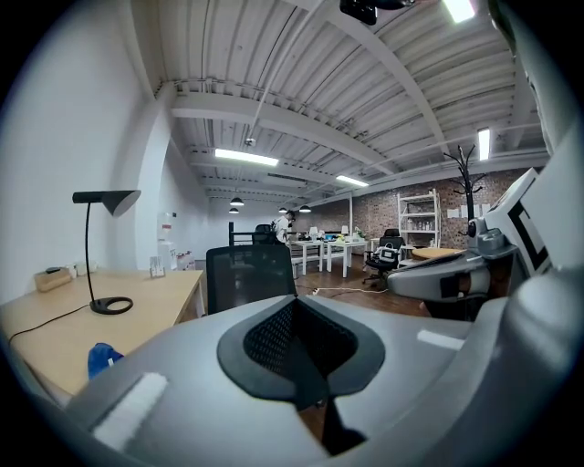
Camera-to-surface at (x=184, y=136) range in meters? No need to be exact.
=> 2.1 m
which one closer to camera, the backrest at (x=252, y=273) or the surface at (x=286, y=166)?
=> the backrest at (x=252, y=273)
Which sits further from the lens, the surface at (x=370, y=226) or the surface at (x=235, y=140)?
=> the surface at (x=370, y=226)
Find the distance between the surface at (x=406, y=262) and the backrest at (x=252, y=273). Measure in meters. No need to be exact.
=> 4.2 m
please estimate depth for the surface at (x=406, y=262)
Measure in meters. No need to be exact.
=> 3.1 m
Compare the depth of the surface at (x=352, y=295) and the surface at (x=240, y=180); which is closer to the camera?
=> the surface at (x=352, y=295)
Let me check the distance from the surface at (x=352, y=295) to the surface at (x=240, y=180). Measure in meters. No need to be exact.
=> 4.9 m
